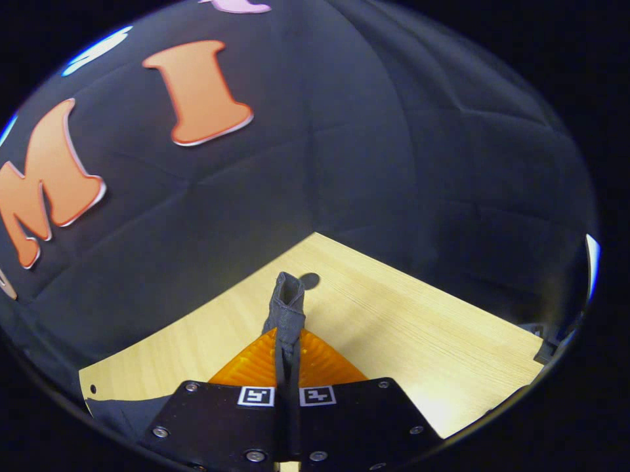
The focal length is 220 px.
Camera distance of point (268, 219) in centimetres?
Answer:
roughly 49.1 centimeters
distance from camera to the bench @ (386, 335) in centimetres?
Answer:
roughly 27.2 centimeters
Between the bench @ (386, 335) and point (356, 94), what's the distance in centimetres?
Answer:
roughly 64.1 centimeters
Which is nearer in depth, point (404, 309) or point (444, 245)?
Answer:
point (404, 309)
Using depth, how far is point (304, 347) from point (268, 219) in centimetres?
Answer:
roughly 41.5 centimeters
What is the direct line distance between point (424, 270) and point (404, 309) in centimetres?
Answer:
roughly 54.7 centimeters
What's the depth of point (369, 295) in this frame in centimetres?
Answer:
roughly 35.1 centimeters
